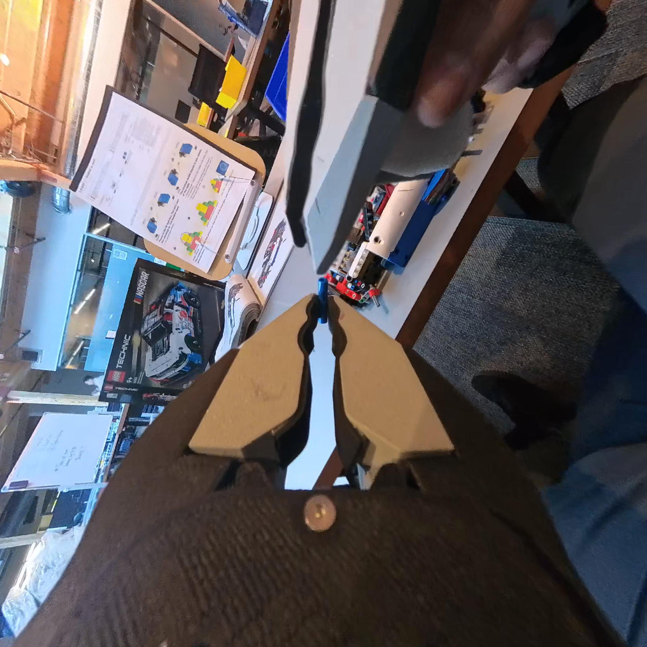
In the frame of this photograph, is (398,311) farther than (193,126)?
No

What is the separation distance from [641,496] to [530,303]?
0.718 meters

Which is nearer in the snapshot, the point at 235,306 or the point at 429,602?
the point at 429,602

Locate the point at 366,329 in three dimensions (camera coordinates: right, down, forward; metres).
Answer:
(0.016, 0.002, 0.105)

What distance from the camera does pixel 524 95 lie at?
0.759 feet

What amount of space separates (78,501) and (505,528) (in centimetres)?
424.2

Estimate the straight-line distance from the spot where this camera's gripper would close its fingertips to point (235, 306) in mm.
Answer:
527

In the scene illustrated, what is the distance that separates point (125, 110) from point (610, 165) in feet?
3.178

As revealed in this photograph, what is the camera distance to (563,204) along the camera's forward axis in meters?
0.303

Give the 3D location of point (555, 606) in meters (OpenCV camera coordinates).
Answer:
(0.034, 0.042, 0.040)

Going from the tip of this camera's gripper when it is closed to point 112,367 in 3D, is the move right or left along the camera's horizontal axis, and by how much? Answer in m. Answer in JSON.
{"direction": "left", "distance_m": 0.614}

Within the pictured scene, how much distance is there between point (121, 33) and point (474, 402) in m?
7.666

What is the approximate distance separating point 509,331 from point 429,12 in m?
0.922

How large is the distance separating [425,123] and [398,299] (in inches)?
8.24

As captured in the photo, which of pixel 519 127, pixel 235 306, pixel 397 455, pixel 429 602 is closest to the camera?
pixel 429 602

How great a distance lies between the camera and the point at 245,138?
224.6 cm

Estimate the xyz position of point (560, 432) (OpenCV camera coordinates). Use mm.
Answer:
(542, 249, 620)

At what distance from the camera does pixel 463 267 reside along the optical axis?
98.5 centimetres

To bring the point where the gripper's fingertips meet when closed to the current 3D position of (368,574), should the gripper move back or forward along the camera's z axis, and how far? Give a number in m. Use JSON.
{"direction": "back", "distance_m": 0.110}

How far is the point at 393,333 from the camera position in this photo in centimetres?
28.7

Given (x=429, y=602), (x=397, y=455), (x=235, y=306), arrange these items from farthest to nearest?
(x=235, y=306) → (x=397, y=455) → (x=429, y=602)

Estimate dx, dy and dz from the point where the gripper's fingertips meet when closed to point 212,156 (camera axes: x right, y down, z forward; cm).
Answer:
(-27.4, -39.6, 51.7)

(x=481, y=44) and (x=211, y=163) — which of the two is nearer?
(x=481, y=44)

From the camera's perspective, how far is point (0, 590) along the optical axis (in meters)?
4.103

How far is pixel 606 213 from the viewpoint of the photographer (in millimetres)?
257

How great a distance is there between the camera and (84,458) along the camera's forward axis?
273.5cm

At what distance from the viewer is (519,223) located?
2.829 ft
